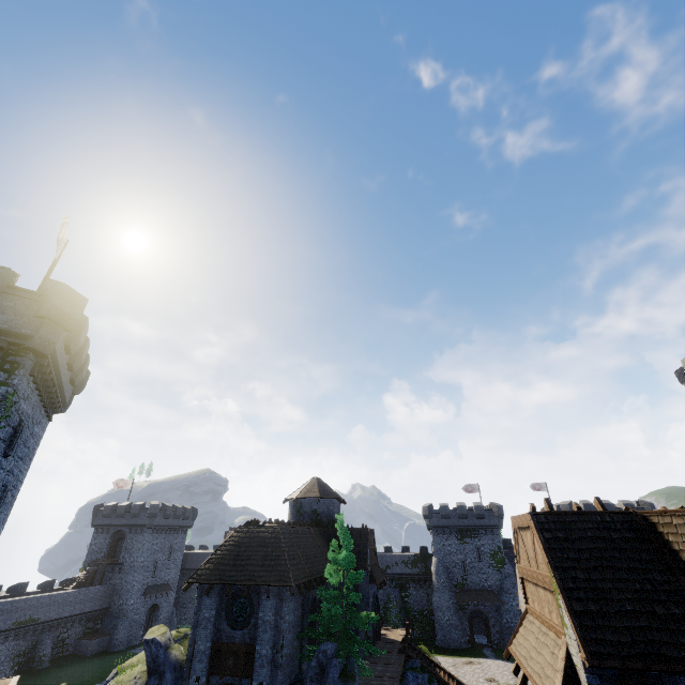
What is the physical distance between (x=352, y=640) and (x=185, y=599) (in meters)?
52.8

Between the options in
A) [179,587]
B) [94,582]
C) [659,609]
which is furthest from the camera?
[179,587]

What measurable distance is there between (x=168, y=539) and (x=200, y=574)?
41549 mm

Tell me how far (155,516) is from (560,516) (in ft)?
190

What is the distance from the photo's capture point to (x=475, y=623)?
52281 millimetres

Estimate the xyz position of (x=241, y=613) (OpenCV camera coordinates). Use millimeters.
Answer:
(-6155, 16512, 20844)

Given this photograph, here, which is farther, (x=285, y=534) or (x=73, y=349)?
(x=285, y=534)

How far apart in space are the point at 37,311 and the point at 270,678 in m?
22.1

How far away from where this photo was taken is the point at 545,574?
10.0 meters

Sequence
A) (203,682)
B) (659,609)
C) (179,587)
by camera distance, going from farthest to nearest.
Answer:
(179,587), (203,682), (659,609)

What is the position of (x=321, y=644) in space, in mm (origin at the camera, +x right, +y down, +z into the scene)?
(-1187, 17201, 19484)

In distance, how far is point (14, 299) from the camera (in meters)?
14.9

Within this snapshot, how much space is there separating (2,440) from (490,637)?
57.9 metres

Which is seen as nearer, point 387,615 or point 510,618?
point 510,618

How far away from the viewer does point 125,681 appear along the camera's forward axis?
20.1m

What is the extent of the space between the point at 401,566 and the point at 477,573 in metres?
11.2

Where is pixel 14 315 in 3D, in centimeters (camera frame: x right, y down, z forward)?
(-1404, -117, 1466)

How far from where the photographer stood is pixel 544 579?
1020cm

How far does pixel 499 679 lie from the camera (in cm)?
3431

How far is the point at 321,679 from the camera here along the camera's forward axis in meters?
18.5

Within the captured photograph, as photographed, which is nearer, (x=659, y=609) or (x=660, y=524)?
(x=659, y=609)

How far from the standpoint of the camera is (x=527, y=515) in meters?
11.2

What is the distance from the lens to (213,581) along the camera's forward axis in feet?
69.6
